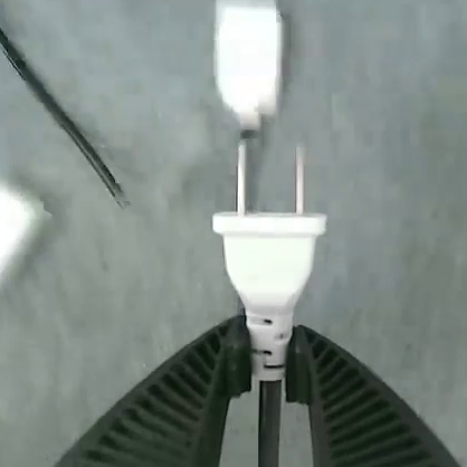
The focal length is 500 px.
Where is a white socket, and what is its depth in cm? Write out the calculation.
Position in the image: (247, 48)
Edge pixels: (215, 58), (280, 58)
Size in pixels = 280 - 215 = 65 px
Real size ≈ 3.2 cm
Distance = focal length · real size / size in pixels = 500 · 3.2 / 65 = 24.6 cm
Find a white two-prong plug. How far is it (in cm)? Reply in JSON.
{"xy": [268, 253], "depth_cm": 11.3}
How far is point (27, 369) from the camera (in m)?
0.259
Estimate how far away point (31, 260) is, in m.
0.254
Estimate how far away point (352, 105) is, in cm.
27.3
